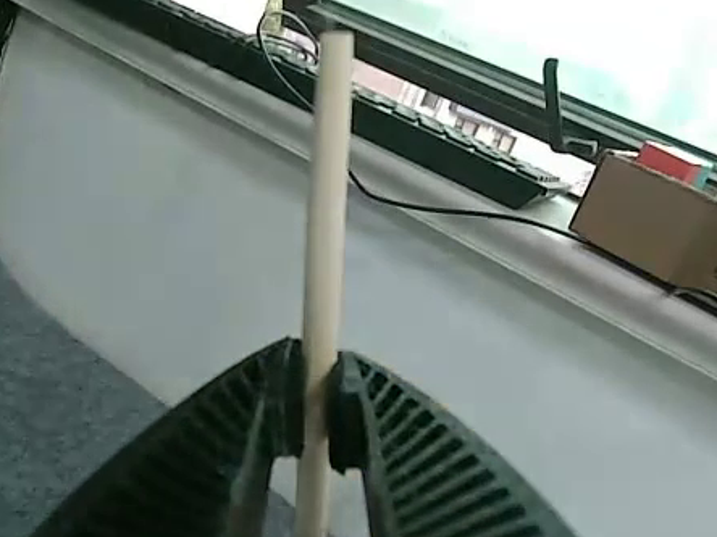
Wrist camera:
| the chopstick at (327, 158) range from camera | 4.8 inches |
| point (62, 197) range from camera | 24.6 inches |
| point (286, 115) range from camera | 18.5 inches |
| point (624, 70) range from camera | 28.5 inches |
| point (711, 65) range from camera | 26.6 inches |
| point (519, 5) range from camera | 29.8 inches |
